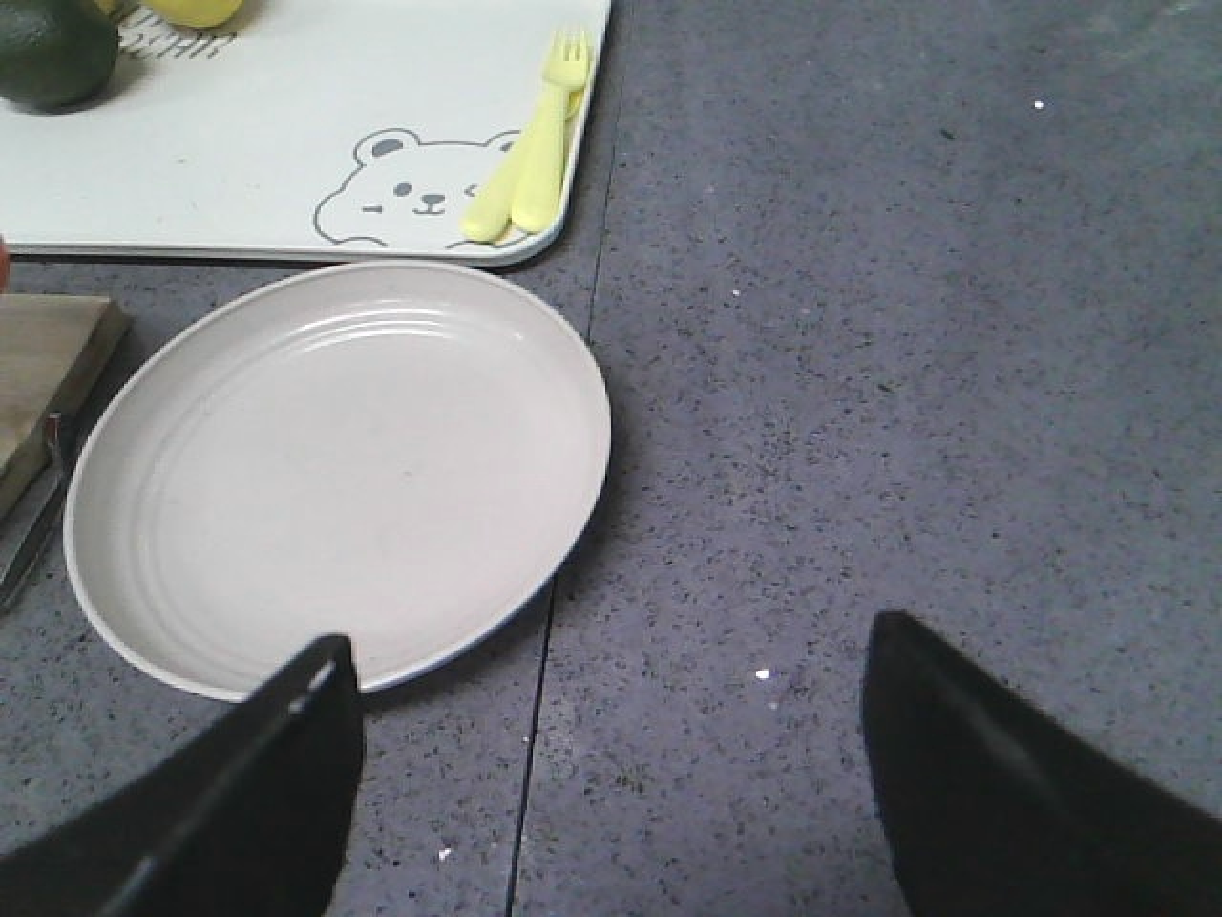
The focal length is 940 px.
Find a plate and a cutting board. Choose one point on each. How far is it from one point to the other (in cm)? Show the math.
Plate: at (363, 453), depth ≈ 37.6 cm
Cutting board: at (58, 339), depth ≈ 41.0 cm
Offset in the image plane ≈ 14.8 cm
Depth offset = 41.0 − 37.6 = 3.4 cm
Straight-line distance = √(offset in the image plane² + depth offset²) = √(14.8² + 3.4²) = 15.2 cm
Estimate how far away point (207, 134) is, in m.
0.521
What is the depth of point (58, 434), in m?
0.385
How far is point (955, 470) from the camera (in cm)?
35.0
